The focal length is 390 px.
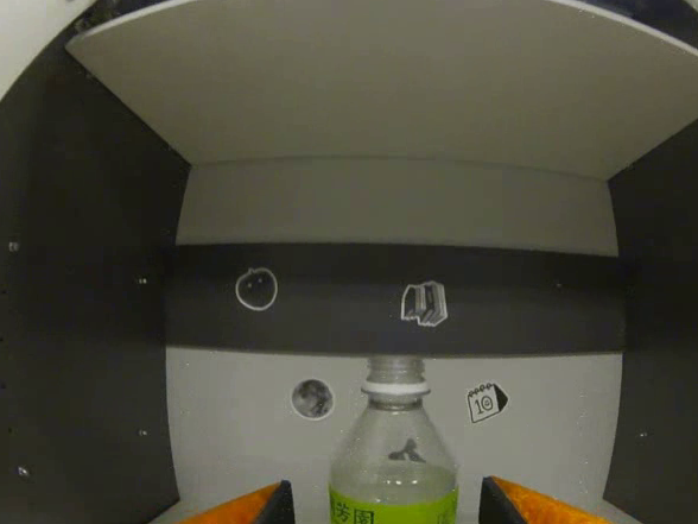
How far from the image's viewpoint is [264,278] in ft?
1.18

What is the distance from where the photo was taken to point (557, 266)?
350 mm

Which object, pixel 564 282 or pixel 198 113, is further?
pixel 564 282

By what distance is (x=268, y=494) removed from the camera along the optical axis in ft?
0.42

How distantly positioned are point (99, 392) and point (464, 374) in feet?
1.07

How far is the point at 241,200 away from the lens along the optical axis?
1.253ft

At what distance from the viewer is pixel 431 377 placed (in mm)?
331

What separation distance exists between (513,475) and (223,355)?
327 millimetres

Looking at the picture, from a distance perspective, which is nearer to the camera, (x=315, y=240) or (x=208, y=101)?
(x=208, y=101)

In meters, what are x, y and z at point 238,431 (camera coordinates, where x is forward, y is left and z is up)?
(0.327, 0.114, -0.184)

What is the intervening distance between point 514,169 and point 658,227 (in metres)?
0.17

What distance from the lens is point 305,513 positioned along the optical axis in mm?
304

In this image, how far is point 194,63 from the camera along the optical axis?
23.7cm

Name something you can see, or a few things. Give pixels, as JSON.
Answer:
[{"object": "dark side walls", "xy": [45, 338]}]

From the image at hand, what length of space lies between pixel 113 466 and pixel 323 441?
0.20 meters

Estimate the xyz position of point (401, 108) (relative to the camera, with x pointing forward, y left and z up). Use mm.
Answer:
(305, -42, 153)

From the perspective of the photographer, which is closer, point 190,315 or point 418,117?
point 418,117

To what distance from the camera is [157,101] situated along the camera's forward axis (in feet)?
0.92
